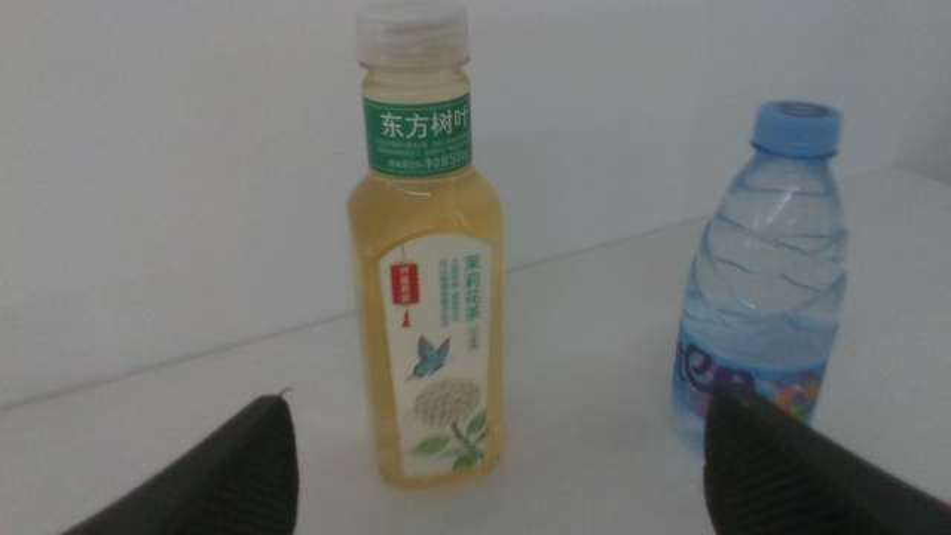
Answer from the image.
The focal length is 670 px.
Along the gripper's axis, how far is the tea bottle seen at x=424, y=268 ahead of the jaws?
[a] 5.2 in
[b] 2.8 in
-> [a] 5.2 in
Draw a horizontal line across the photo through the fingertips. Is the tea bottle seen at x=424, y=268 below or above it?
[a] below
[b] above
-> [b] above
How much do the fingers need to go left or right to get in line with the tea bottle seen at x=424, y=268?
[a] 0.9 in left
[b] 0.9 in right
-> [a] 0.9 in left
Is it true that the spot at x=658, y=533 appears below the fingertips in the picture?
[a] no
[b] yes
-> [b] yes
